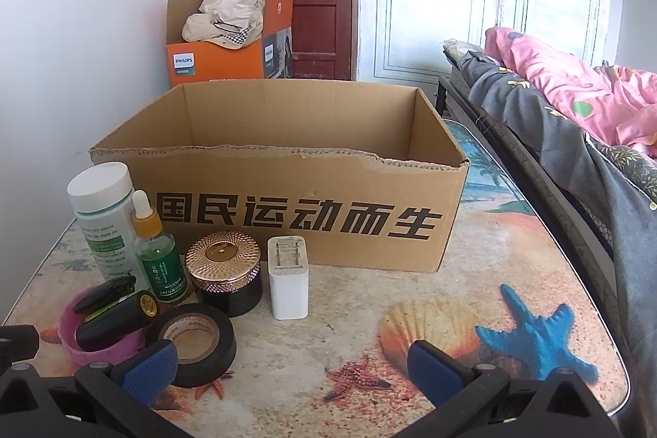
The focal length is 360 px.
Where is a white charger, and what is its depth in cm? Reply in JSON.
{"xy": [289, 278], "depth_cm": 24.2}
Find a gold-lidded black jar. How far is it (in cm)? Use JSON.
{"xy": [226, 273], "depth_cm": 24.7}
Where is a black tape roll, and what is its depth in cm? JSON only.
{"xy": [195, 343], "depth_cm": 25.3}
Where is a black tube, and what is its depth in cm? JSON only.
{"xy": [118, 324], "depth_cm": 22.4}
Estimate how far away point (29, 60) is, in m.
0.67
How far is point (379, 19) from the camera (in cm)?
164.0
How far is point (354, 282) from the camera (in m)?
0.30
